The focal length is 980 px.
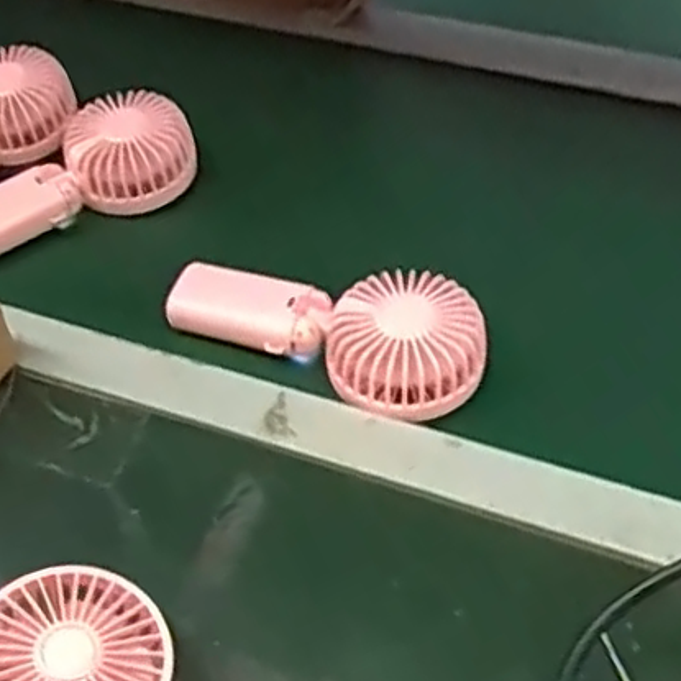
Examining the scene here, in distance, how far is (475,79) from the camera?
780 mm

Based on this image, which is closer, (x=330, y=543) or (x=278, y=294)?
(x=330, y=543)

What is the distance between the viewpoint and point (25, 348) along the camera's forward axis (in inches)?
21.99

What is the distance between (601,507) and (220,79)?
18.79 inches

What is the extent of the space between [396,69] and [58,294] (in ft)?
1.125

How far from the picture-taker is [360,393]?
542 mm

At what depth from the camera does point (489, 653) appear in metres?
0.457

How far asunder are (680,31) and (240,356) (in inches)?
27.25

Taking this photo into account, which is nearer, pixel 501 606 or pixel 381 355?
pixel 501 606

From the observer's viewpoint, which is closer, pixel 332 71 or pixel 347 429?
pixel 347 429

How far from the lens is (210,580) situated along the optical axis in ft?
1.553

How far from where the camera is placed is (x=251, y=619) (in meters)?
0.460

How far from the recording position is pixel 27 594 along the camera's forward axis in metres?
0.418

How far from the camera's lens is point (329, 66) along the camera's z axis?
0.793m

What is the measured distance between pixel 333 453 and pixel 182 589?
4.38 inches

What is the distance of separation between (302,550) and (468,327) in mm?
156

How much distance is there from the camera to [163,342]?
57.0cm

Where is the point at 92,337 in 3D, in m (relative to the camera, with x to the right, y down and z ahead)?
(-0.147, -0.002, 0.570)

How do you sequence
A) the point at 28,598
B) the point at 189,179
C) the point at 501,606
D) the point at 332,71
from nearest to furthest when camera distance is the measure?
1. the point at 28,598
2. the point at 501,606
3. the point at 189,179
4. the point at 332,71

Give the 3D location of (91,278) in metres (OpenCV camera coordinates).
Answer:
(-0.159, -0.040, 0.615)

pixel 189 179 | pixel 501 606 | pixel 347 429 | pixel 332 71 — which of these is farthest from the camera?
pixel 332 71

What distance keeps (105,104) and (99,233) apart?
0.090 metres

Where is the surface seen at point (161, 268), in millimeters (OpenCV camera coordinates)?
(-112, -45, 605)
